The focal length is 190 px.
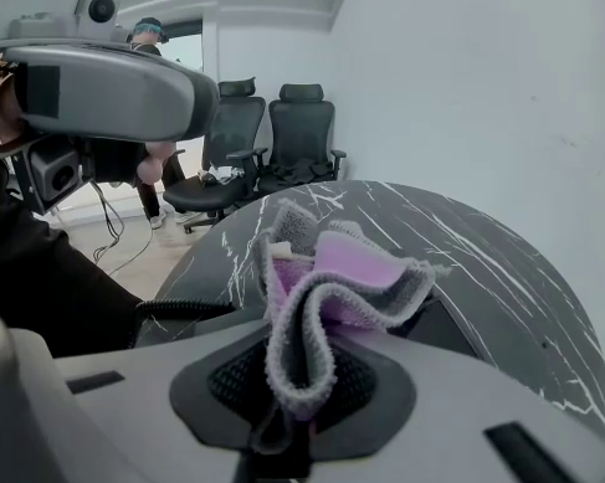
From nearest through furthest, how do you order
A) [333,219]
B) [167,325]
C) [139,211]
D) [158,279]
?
[167,325], [333,219], [158,279], [139,211]

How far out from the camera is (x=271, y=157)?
1.35 meters

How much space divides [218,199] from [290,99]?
3.177ft

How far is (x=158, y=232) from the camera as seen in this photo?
1403 millimetres

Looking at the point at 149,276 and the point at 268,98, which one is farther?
the point at 268,98

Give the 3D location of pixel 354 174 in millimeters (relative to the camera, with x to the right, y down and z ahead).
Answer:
(362, -457, 1219)

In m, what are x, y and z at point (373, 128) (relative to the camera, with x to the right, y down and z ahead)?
(0.417, -0.649, 0.946)

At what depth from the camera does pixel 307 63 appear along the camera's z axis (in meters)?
1.15

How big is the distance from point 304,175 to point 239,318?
1.18 m

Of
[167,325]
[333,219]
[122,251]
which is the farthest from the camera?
[122,251]

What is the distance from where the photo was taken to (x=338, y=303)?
8.8cm

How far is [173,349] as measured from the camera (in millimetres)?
61

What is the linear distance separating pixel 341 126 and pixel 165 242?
1.68 m

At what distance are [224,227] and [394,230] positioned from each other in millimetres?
312

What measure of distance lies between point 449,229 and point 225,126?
1.43 meters

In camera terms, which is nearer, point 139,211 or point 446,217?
point 446,217

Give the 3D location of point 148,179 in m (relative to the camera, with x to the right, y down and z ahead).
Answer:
(-0.088, -0.034, 0.085)

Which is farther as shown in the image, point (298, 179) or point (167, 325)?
point (298, 179)

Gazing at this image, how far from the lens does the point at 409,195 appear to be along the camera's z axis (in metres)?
0.46

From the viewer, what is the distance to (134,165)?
3.06 inches

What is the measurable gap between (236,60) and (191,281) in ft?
5.71

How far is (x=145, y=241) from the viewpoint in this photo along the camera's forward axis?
1.31 meters

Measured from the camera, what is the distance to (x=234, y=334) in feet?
0.27
